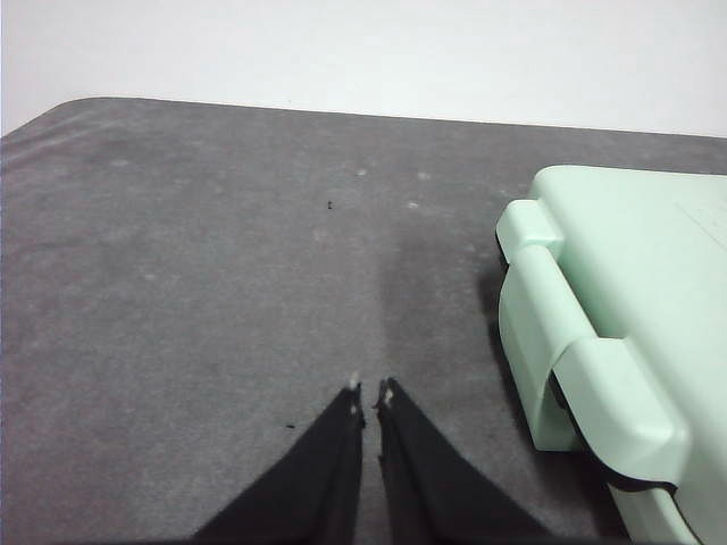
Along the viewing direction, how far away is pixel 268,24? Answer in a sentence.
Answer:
The depth is 615 millimeters.
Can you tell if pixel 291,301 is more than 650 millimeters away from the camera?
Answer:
No.
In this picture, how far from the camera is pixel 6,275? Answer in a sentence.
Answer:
That's 338 millimeters.
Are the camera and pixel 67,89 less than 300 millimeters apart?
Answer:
No.
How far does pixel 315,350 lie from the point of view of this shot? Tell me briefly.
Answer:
Around 299 millimeters.
